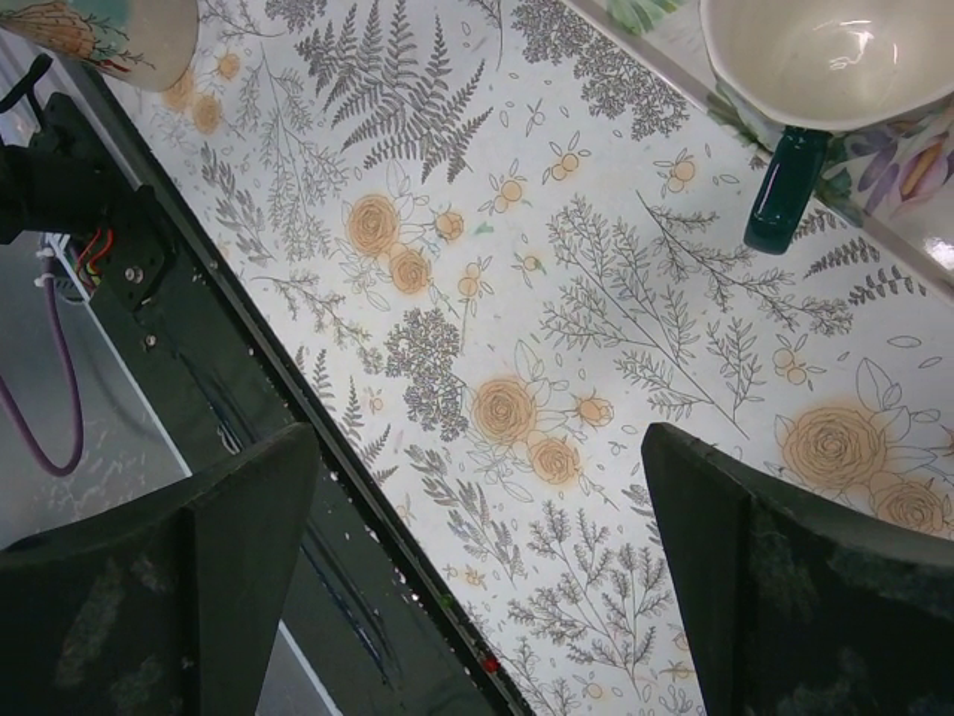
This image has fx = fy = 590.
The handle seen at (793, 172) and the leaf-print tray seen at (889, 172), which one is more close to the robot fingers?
the handle

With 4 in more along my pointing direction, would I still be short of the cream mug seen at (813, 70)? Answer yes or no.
yes

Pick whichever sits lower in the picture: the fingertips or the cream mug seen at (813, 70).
the fingertips

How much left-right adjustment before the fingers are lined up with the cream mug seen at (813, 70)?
right: 6.0 in

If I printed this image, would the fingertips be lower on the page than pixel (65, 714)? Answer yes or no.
no

